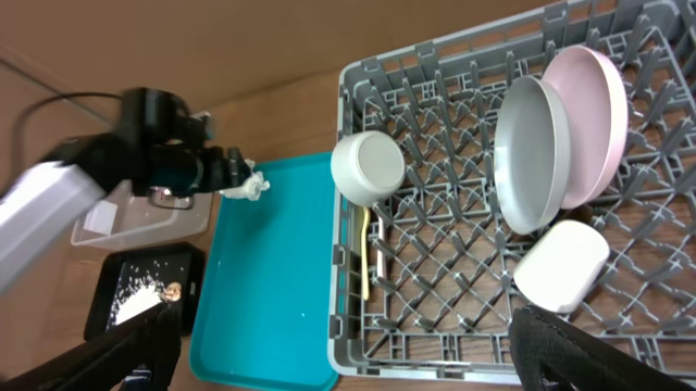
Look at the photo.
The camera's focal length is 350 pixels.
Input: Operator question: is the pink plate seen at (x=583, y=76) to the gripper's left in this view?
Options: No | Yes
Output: No
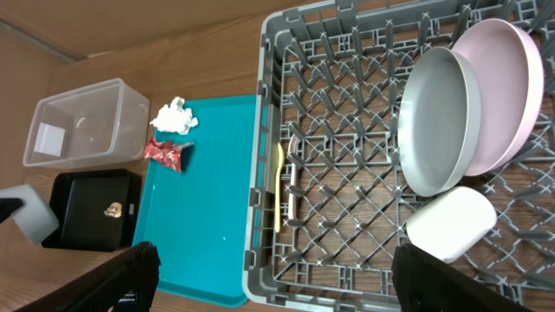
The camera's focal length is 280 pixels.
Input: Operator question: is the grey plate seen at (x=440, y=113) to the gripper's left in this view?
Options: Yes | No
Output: No
